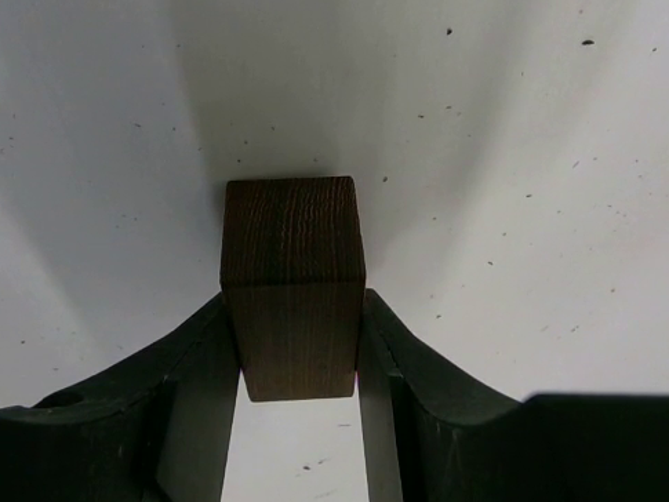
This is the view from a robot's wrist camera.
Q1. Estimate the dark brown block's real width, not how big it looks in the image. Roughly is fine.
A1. 1 inch.

